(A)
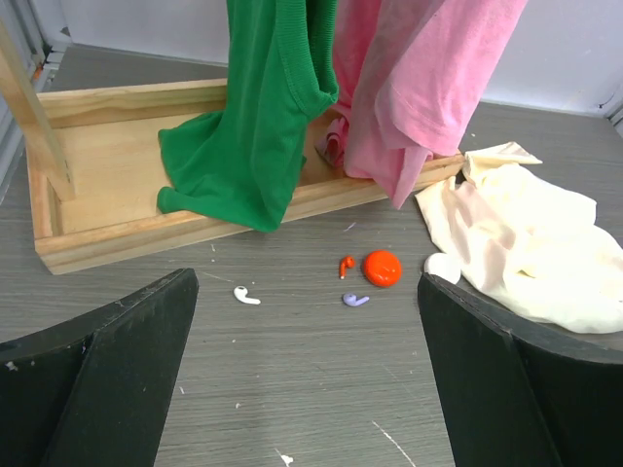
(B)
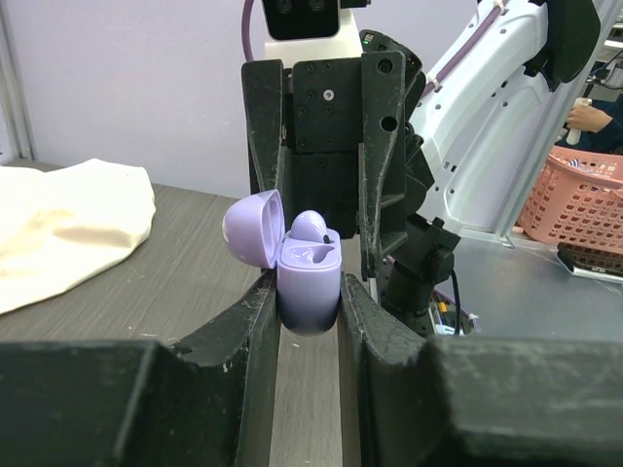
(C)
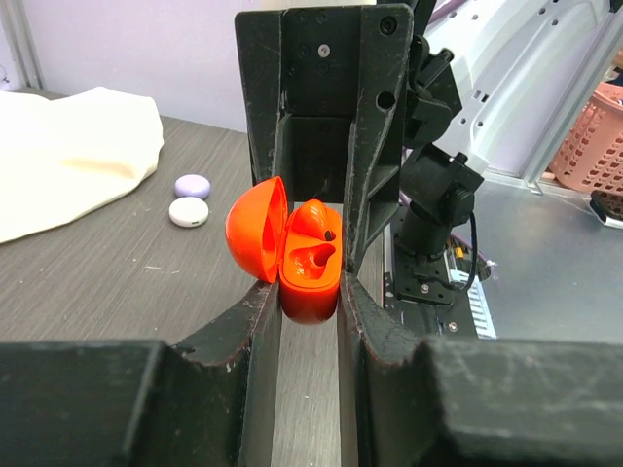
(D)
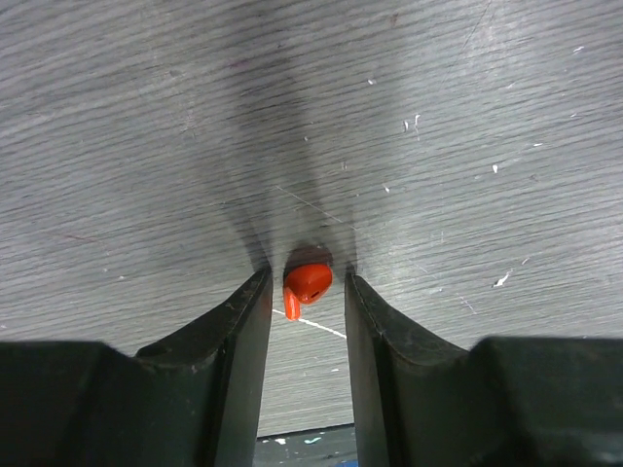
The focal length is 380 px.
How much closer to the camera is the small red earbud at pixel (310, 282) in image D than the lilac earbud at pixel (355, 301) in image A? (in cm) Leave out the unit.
32.0
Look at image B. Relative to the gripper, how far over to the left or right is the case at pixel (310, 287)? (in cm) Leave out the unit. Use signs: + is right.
0.2
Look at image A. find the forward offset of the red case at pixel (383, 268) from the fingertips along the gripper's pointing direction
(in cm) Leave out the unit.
19.1
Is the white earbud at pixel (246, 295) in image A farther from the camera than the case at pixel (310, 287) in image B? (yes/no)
yes
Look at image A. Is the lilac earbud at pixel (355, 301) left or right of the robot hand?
right
